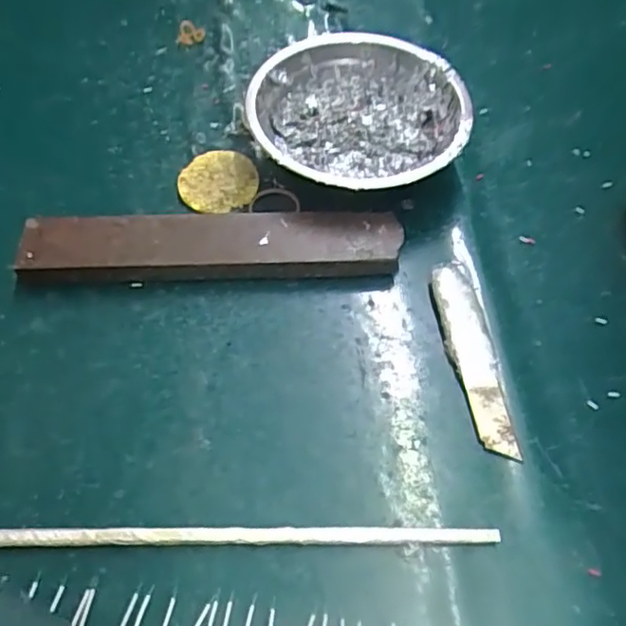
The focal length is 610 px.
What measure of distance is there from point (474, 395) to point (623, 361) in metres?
0.079

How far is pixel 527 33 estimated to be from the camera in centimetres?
41.7

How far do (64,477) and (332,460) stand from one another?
0.120m

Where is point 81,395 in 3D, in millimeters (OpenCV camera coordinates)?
(-112, 40, 294)

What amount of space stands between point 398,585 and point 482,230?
19.2 centimetres

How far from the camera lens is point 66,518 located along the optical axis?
257mm

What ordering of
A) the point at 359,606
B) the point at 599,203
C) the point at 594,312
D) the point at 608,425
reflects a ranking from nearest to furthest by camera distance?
the point at 359,606, the point at 608,425, the point at 594,312, the point at 599,203

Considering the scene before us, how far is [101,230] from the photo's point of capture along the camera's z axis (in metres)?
0.325

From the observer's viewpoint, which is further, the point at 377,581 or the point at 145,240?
the point at 145,240

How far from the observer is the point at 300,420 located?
0.284 meters

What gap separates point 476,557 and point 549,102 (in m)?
0.286

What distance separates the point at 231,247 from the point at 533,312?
0.160 metres

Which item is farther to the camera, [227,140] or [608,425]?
[227,140]

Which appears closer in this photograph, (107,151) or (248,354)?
(248,354)

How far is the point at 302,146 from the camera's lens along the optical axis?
0.362 metres

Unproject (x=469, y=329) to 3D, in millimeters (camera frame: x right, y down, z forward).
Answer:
(78, 8, 301)

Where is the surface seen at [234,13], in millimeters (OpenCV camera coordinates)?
(-56, -216, 437)

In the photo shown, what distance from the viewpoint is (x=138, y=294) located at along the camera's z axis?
32.2cm

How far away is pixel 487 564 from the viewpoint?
25.1 cm

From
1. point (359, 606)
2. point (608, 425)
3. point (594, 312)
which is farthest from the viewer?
point (594, 312)

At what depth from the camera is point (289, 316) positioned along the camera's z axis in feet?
1.024

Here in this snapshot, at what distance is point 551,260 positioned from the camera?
33.0 centimetres

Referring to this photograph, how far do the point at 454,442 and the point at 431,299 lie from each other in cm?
7.7
